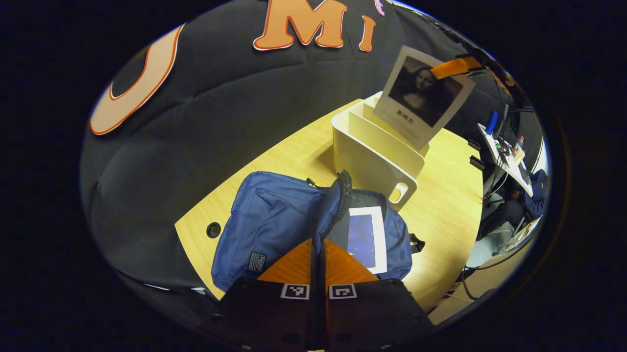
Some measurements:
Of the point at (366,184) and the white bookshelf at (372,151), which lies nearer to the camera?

the white bookshelf at (372,151)

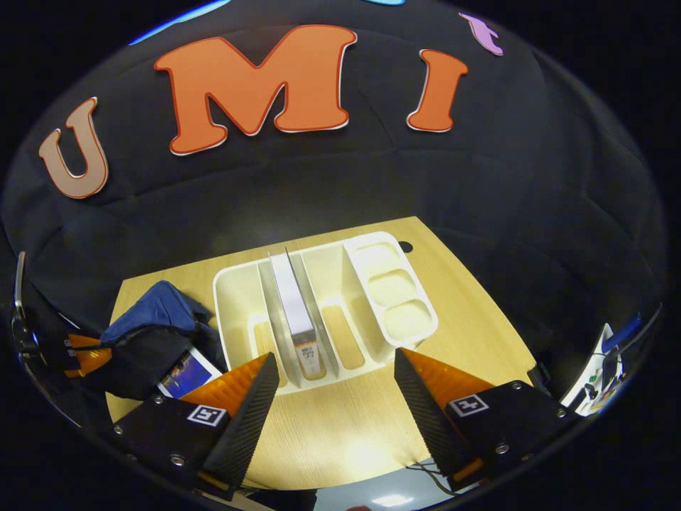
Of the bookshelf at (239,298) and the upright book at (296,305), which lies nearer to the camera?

the upright book

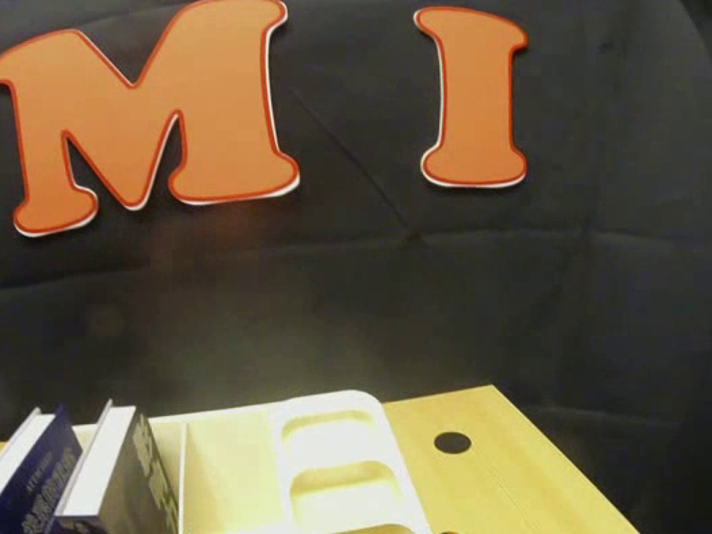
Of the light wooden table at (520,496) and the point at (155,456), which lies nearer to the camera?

the point at (155,456)

